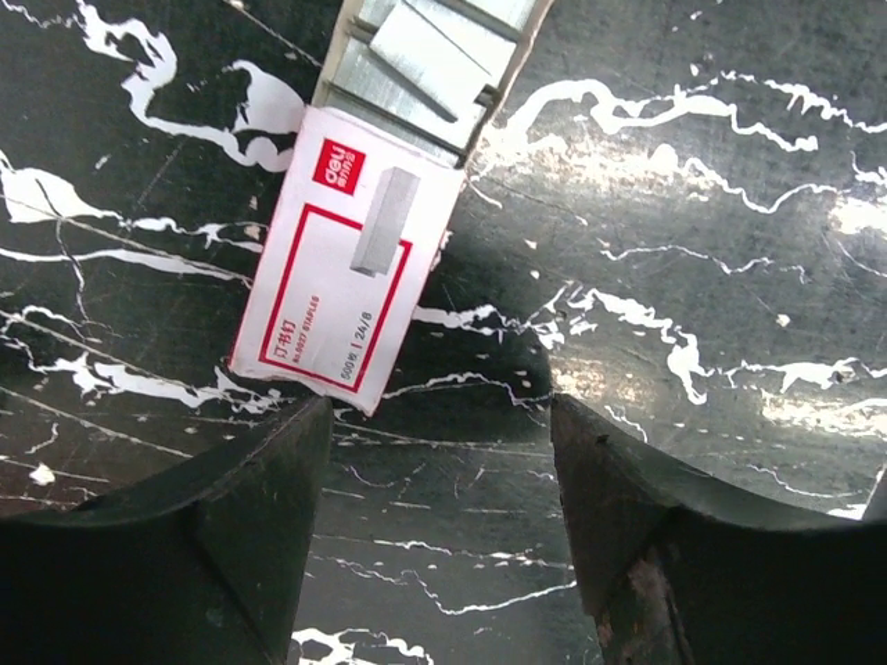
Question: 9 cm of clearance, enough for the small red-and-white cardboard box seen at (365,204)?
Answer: yes

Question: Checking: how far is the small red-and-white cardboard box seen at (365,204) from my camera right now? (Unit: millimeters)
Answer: 126 mm

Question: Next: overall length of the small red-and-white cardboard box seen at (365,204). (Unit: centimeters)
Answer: 6.5 cm

